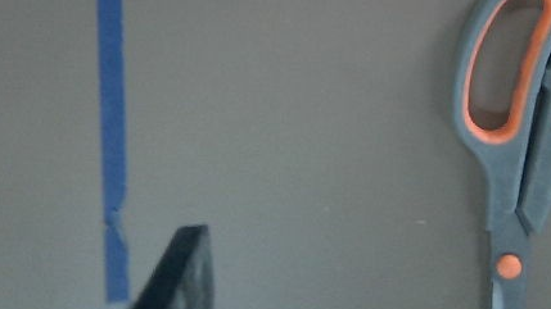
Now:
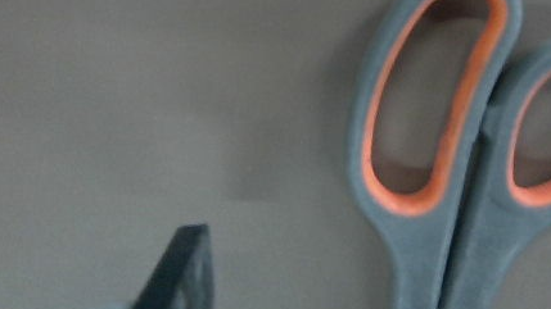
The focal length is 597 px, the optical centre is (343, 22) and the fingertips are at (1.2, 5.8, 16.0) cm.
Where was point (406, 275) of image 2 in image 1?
[495, 182]
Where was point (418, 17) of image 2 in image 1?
[495, 13]
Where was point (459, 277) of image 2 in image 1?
[531, 182]
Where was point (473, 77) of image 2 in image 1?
[535, 50]
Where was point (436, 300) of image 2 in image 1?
[516, 197]
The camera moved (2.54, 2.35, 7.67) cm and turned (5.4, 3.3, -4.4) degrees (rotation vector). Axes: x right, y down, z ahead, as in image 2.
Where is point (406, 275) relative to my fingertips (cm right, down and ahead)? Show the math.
Same point in image 1: (495, 182)
Lens distortion: small
Corrected for the turn = (495, 182) rotated by (-5.4, -3.3, 4.4) degrees = (448, 252)
Parallax in x = 448 - 406 = 42 px
Pixels from centre = 448 - 343 = 105 px
Depth = (focal length × move right - pixels from centre × move ahead) / parallax = (597 × 2.54 - 105 × 7.67) / 42 = (1516.38 - 805.35) / 42 = 711.03 / 42 = 16.9 cm
Right of the camera = (x - centre x) × depth / focal length = (406 - 343) × 16.9 / 597 = 1.8 cm
Down from the camera = (y - centre y) × depth / focal length = (275 - 22) × 16.9 / 597 = 7.2 cm
Offset = (right, down, depth) - fingertips = (1.8, 7.2, 16.9) - (1.2, 5.8, 16.0) = (0.6, 1.4, 0.9) cm
Between the fingers? maybe
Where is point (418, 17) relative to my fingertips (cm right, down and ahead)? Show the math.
Same point in image 1: (495, 13)
Lens distortion: small
Corrected for the turn = (495, 13) rotated by (-5.4, -3.3, 4.4) degrees = (457, 79)
Parallax in y = 79 - 17 = 62 px
Pixels from centre = 79 - 22 = 57 px
Depth = (focal length × move down - pixels from centre × move ahead) / parallax = (597 × 2.35 - 57 × 7.67) / 62 = (1402.95 - 437.19) / 62 = 965.76 / 62 = 15.6 cm
Right of the camera = (x - centre x) × depth / focal length = (418 - 343) × 15.6 / 597 = 2.0 cm
Down from the camera = (y - centre y) × depth / focal length = (17 - 22) × 15.6 / 597 = -0.1 cm
Offset = (right, down, depth) - fingertips = (2.0, -0.1, 15.6) - (1.2, 5.8, 16.0) = (0.8, -5.9, -0.4) cm
Between the fingers? no
